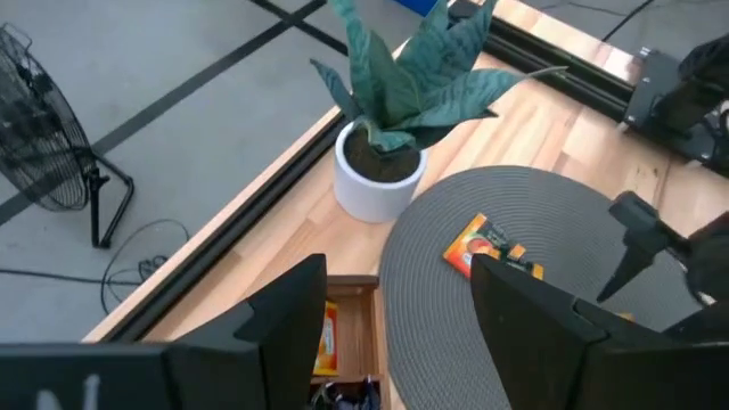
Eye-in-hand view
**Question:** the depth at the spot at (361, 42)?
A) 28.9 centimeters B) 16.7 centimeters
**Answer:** A

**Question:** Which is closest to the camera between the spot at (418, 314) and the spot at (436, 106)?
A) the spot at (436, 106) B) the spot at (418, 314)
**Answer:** A

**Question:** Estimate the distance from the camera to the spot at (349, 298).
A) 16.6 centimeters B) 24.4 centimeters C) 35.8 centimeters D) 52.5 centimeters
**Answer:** C

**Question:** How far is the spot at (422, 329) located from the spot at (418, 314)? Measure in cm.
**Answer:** 1.5 centimeters

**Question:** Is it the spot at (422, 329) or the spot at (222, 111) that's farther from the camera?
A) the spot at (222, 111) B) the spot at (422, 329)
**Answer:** A

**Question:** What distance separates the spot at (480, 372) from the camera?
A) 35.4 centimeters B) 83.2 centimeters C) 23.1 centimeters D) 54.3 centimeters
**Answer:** A

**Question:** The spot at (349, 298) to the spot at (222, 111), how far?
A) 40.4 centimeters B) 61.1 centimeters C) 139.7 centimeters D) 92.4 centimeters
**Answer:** C

